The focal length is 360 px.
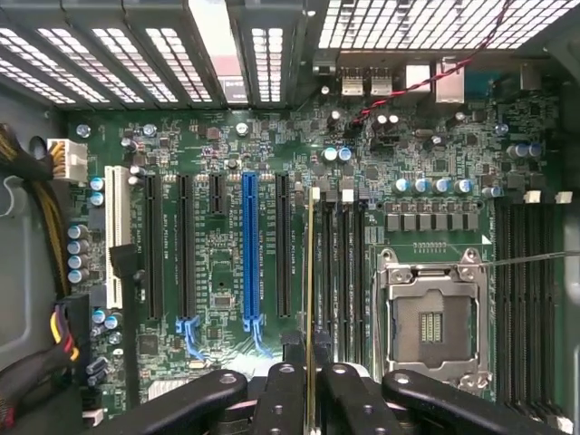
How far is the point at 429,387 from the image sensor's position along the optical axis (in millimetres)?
96

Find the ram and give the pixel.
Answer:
(310, 290)

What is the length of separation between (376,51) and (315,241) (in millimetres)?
116

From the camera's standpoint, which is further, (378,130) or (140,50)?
(378,130)

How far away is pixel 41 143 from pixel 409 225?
9.04 inches

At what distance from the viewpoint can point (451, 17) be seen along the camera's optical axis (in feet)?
0.533

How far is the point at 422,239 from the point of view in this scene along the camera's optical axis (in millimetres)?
233

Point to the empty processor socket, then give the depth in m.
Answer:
(434, 317), 0.232 m

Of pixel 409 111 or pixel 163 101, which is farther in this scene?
pixel 409 111

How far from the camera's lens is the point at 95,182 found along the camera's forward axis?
0.219 m

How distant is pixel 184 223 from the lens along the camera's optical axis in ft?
0.728

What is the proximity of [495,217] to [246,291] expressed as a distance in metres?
0.170

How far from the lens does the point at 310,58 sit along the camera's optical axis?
20.2 centimetres

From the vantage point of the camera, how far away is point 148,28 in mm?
133

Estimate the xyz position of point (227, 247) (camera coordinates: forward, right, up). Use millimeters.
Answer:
(230, -40, -17)

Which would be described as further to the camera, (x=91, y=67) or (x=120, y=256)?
(x=120, y=256)

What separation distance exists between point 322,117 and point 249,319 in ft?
0.448

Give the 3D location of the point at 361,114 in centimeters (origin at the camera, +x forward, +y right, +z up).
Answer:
(20.8, 4.2, 6.3)

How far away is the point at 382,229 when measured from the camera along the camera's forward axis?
23.3 cm
